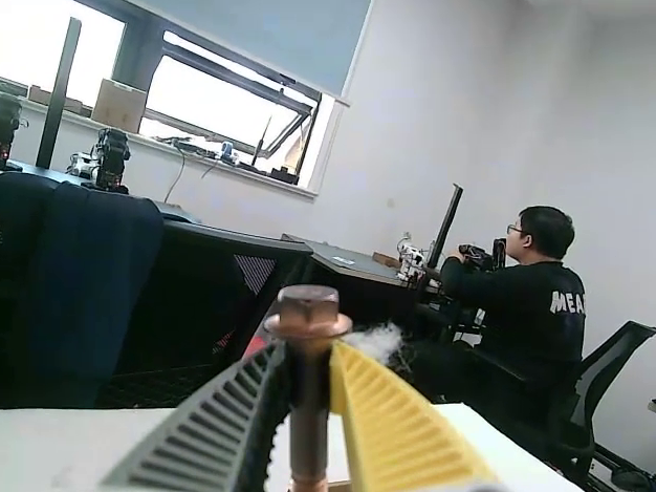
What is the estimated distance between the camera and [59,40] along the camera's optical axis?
157.1 centimetres

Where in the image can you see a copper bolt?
(307, 364)

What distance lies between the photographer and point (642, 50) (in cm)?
208.4

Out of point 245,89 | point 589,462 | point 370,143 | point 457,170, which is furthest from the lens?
point 457,170

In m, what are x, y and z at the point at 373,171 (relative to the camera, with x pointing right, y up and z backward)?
(0.211, 0.344, -2.178)

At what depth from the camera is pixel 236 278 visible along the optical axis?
2.109 ft

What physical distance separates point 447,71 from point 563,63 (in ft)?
1.838

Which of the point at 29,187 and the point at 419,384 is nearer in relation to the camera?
the point at 29,187

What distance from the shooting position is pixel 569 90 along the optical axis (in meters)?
2.297

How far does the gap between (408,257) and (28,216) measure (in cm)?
171.4

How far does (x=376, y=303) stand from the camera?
2.062m

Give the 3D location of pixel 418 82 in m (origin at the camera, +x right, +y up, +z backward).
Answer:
(0.416, 0.750, -2.174)

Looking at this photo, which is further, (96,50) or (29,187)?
(96,50)

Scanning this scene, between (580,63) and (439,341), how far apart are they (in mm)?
1541

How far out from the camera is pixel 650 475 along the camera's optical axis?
5.889 ft

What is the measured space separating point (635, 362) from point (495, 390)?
0.799 m

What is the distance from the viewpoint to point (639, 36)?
6.891 ft

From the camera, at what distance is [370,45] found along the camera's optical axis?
79.72 inches
